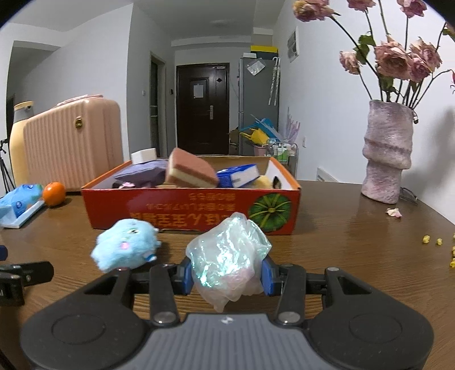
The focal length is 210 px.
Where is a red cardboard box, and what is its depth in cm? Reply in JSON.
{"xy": [182, 208], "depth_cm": 28.2}
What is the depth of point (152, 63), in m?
3.015
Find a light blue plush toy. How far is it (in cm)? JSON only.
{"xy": [130, 244], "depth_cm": 21.3}
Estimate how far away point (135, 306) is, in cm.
17.2
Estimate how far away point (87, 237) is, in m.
0.280
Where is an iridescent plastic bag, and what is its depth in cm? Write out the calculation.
Location: (226, 256)
Opposite edges: (195, 286), (267, 239)
Apparent size = √((267 − 195)² + (286 − 239)²) = 86 px
Real size ≈ 5.2 cm
Distance from the camera = focal length × real size / apparent size = 210 × 5.2 / 86 = 12.7 cm
